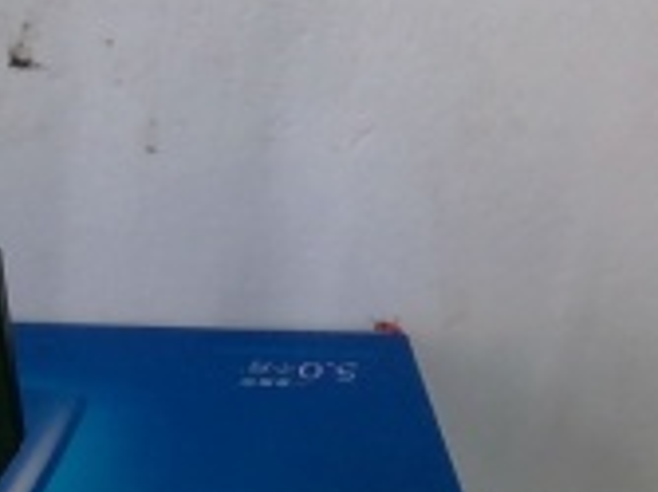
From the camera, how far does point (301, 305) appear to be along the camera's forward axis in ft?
0.882

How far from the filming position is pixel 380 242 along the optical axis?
0.264 meters

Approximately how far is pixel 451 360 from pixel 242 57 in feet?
0.384

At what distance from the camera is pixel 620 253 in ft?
0.893

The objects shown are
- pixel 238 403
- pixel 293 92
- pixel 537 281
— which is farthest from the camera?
pixel 537 281

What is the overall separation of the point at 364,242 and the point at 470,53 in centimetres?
6.4

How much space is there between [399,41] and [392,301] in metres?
0.080

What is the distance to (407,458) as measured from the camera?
0.675ft

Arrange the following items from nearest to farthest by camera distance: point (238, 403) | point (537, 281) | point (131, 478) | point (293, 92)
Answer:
point (131, 478) → point (238, 403) → point (293, 92) → point (537, 281)

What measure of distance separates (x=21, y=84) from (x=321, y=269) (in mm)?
102

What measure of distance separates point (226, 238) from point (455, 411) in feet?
0.318

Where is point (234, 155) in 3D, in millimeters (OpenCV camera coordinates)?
(-28, -26, 252)

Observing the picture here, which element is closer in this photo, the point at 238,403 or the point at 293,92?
the point at 238,403

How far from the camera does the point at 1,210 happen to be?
251 mm

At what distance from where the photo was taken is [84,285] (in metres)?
0.261

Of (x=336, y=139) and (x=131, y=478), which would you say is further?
(x=336, y=139)

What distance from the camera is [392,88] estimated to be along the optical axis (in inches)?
9.80

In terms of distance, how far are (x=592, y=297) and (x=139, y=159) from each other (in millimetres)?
149

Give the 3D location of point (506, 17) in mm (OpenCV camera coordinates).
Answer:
(50, -65, 245)

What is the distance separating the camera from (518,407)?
0.288 meters

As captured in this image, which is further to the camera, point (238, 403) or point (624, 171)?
point (624, 171)

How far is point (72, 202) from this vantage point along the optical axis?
25.2 centimetres

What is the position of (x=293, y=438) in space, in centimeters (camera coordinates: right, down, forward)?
(-0.9, 4.8, 21.1)
